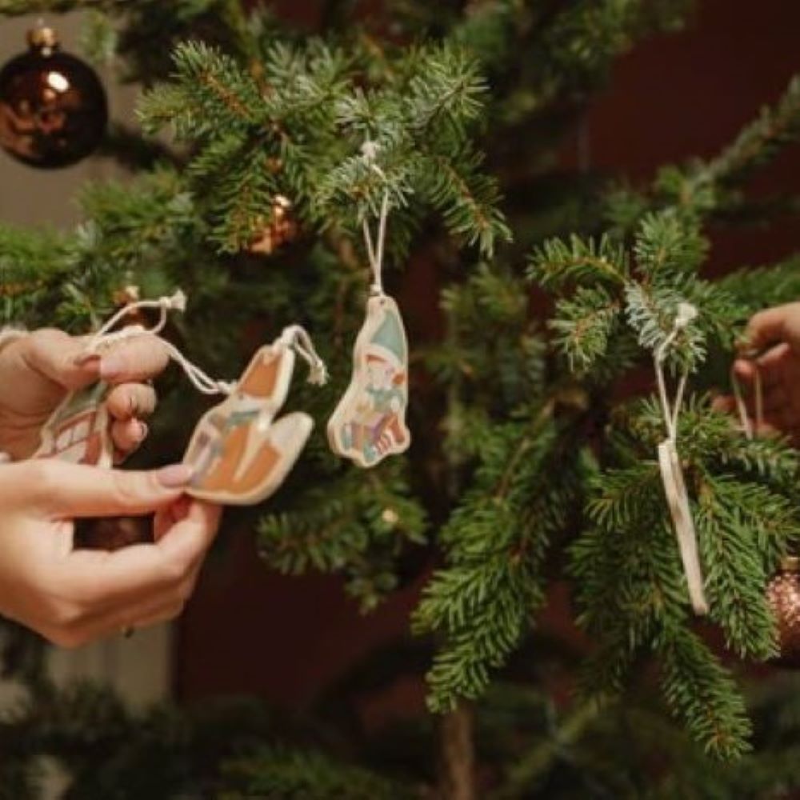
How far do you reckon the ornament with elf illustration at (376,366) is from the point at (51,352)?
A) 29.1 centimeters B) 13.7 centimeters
B)
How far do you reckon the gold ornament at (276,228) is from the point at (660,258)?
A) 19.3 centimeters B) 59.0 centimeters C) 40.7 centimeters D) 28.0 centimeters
A)
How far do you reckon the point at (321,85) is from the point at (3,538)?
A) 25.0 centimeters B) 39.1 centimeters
A)
